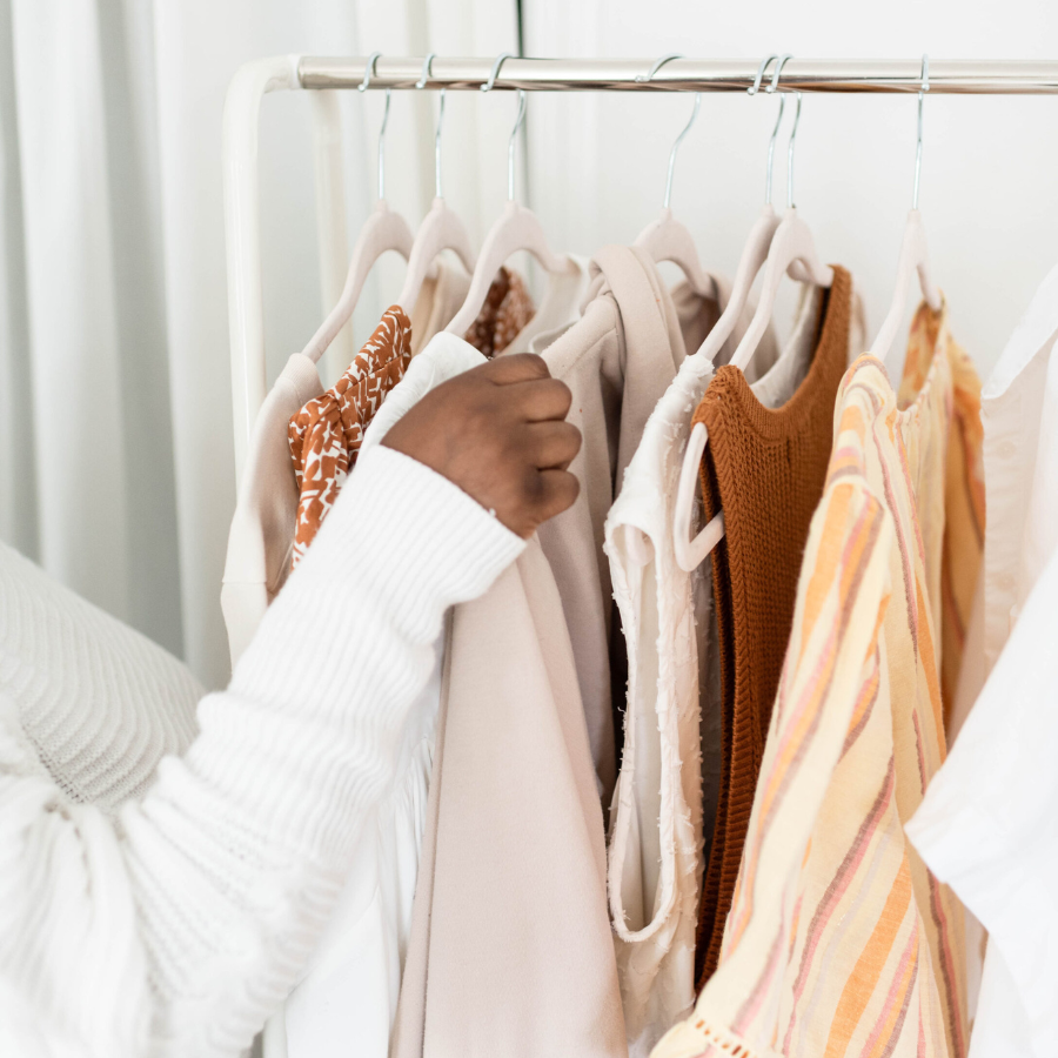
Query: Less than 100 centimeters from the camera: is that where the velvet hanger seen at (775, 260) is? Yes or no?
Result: yes
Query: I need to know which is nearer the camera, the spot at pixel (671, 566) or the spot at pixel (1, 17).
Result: the spot at pixel (671, 566)
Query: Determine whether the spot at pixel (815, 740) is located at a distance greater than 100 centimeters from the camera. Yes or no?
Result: no
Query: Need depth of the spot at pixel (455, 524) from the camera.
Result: 58.4 centimeters
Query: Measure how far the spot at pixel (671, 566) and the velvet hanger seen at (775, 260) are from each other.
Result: 18.6 centimeters
